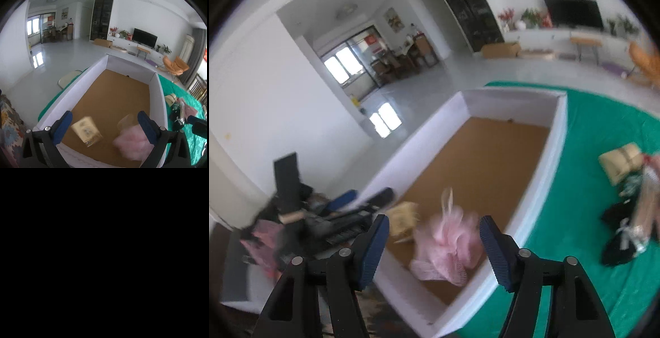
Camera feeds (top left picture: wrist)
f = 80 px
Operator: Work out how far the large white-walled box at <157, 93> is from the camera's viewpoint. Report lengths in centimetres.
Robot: Approx. 28.0cm.
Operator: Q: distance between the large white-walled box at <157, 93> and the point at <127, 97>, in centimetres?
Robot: Approx. 13.1cm.
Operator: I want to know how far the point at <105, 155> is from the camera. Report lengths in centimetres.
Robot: Approx. 15.7cm.
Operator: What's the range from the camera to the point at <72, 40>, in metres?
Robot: Approx. 3.133m.
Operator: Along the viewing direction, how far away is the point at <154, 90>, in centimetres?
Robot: Approx. 31.8cm.
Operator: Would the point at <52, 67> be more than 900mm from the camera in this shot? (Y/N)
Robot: Y.
